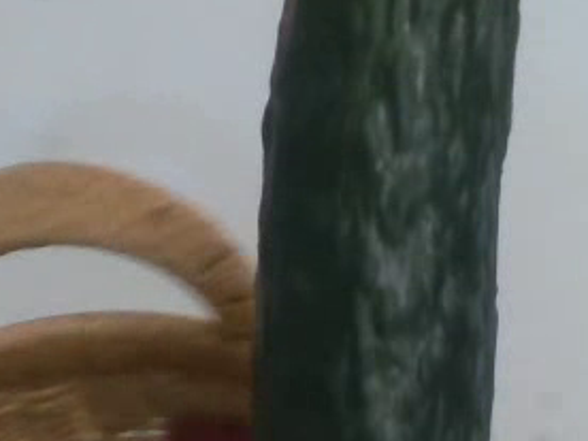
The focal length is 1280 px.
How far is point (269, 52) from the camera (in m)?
0.486
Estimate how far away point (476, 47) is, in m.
0.155
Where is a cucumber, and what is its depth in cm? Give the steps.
Pixel: (395, 64)
Edge pixels: (259, 296), (495, 311)
Size in pixels = sqrt((495 - 259)^2 + (311 - 296)^2) = 236 px
Real size ≈ 2.9 cm
Depth = focal length * real size / size in pixels = 1280 * 2.9 / 236 = 15.7 cm
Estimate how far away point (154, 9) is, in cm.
51.0
